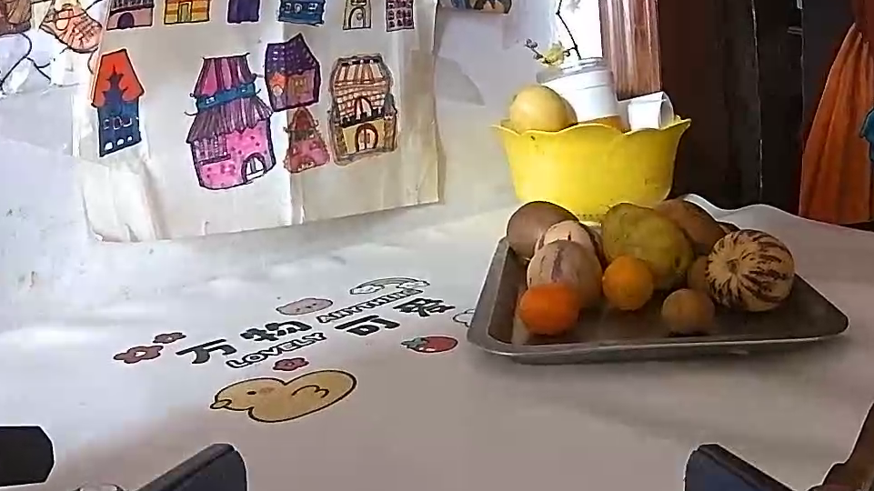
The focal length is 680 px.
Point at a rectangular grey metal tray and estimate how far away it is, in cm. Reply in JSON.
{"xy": [803, 310], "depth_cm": 35.8}
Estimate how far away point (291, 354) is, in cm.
37.3
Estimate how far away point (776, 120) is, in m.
0.914
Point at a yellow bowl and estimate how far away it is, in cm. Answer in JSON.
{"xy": [586, 170], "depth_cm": 63.6}
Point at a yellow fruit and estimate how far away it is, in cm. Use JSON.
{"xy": [536, 109], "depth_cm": 62.5}
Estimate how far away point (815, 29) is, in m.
0.909
